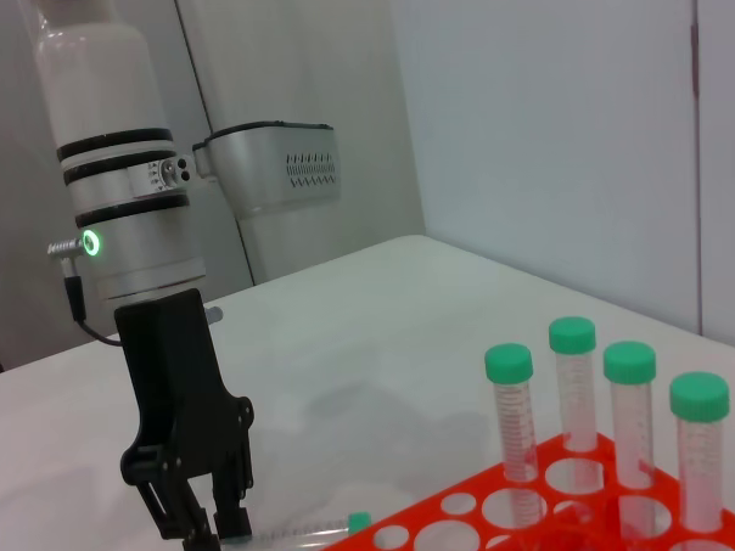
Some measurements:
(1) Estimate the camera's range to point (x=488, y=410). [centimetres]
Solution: 54.8
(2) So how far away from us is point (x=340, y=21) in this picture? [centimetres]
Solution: 113.4
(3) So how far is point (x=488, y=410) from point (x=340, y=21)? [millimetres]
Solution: 776
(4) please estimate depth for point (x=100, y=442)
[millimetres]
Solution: 596
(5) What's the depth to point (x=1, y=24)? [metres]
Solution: 1.845
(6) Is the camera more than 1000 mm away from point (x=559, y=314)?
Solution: no
